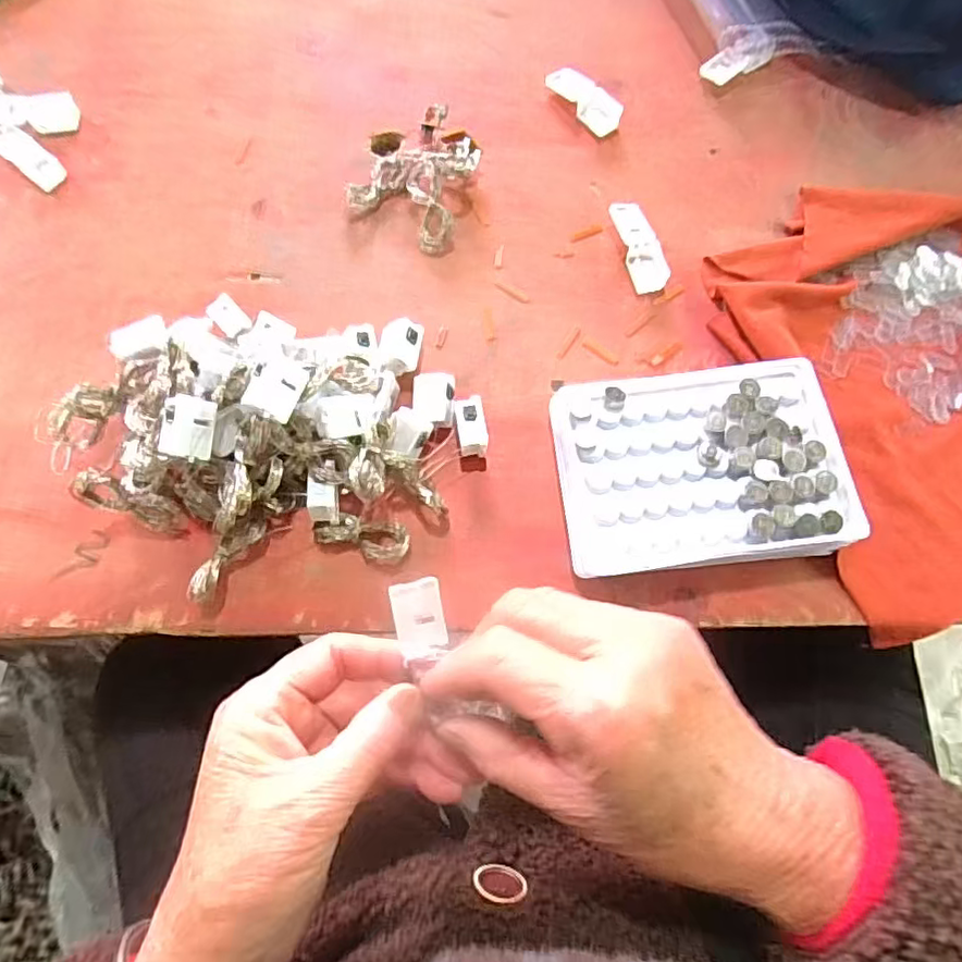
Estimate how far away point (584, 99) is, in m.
0.408
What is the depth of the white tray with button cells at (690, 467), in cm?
32.0
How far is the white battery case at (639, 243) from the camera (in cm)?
37.7
